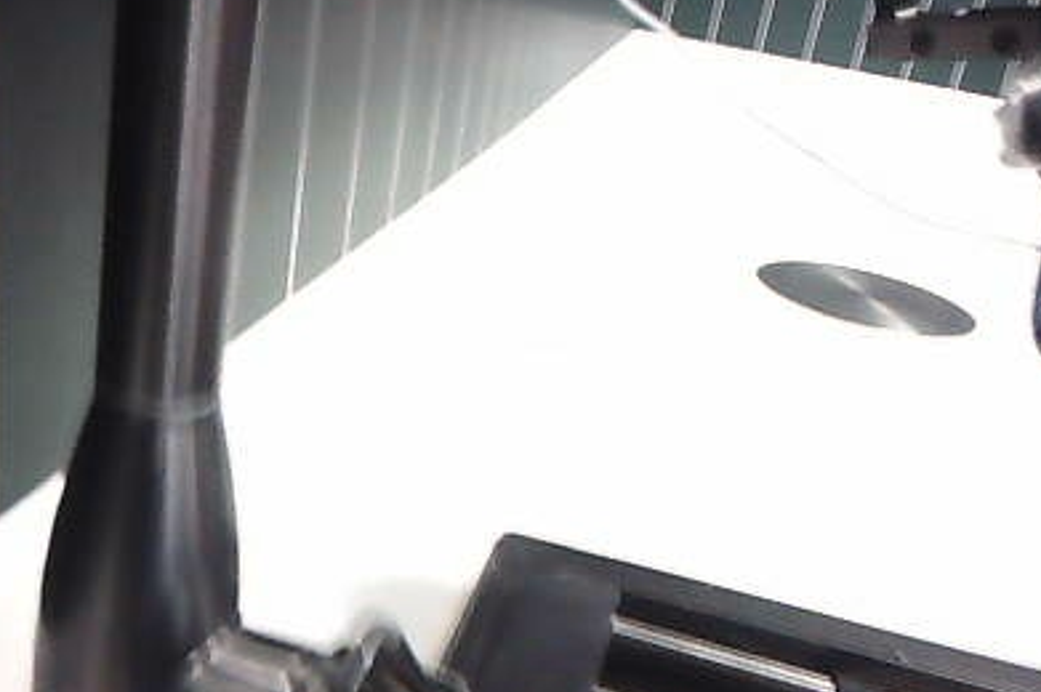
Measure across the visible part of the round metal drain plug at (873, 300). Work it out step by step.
Real size ≈ 16.4 cm
Endpoints: (757, 271), (972, 325)
Size in the image = sqrt((972 - 757)^2 + (325 - 271)^2) = 222 px
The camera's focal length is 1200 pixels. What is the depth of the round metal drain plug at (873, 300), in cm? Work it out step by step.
Distance from the camera = focal length * real size / size in the image = 1200 * 16.4 / 222 = 88.6 cm
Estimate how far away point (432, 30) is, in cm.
66.6
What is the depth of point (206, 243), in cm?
21.6
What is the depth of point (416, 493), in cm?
52.4
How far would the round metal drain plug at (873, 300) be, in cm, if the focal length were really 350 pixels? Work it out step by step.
Distance from the camera = focal length * real size / size in the image = 350 * 16.4 / 222 = 25.9 cm
